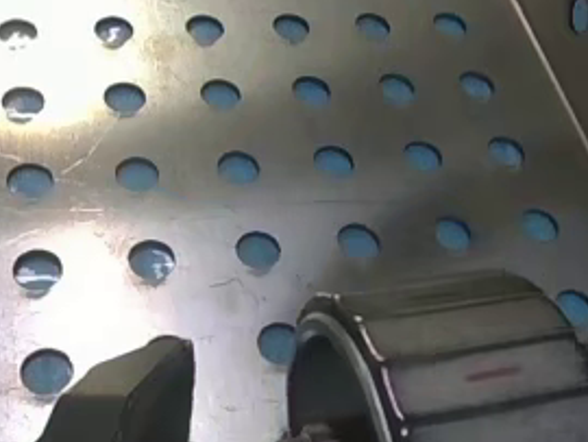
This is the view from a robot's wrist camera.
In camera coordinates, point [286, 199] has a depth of 0.127 meters.
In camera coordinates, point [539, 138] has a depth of 0.142 meters.
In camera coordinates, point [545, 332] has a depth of 0.083 meters.
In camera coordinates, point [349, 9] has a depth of 0.152 meters.
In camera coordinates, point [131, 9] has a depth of 0.147 meters.
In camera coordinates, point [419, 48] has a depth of 0.150 meters.
